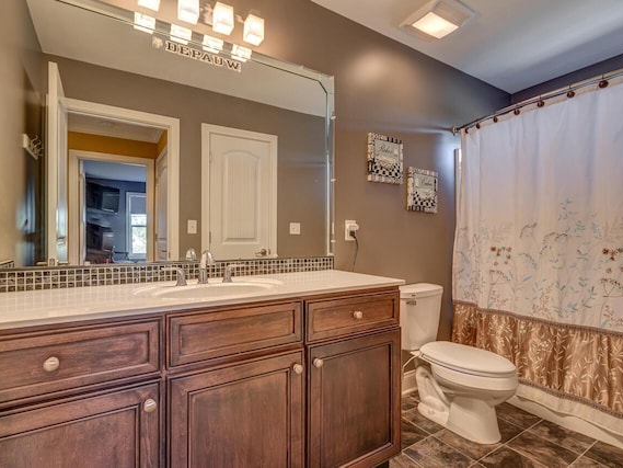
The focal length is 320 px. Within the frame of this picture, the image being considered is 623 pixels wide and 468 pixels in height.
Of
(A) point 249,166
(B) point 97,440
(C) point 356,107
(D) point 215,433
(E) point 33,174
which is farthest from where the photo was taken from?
(C) point 356,107

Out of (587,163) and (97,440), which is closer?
(97,440)

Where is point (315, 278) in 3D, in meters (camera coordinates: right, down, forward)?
(0.02, 0.22, 1.55)

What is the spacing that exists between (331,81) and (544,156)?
1.44m

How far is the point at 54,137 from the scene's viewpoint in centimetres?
124

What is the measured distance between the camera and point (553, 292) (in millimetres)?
1936

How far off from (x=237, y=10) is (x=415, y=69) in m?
1.34

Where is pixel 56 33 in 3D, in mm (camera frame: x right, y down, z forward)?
(-1008, -792, 1250)

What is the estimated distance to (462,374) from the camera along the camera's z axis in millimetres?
1675

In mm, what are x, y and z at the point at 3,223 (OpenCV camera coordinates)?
(-1093, -39, 1125)

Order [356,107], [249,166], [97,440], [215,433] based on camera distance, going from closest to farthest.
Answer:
1. [97,440]
2. [215,433]
3. [249,166]
4. [356,107]

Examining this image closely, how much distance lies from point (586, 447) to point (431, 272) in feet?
4.11

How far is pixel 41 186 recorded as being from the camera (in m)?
1.22

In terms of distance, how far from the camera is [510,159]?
2194 millimetres

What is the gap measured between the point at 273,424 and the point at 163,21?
5.73 feet

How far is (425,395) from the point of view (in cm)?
207

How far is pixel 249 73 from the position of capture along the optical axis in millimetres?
1656

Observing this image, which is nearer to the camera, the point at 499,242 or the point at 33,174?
the point at 33,174

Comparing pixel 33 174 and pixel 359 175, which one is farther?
pixel 359 175

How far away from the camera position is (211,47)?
1.54m

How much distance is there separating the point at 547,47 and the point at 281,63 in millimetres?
1940

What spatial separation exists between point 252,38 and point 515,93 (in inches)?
102

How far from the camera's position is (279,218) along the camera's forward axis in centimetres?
177
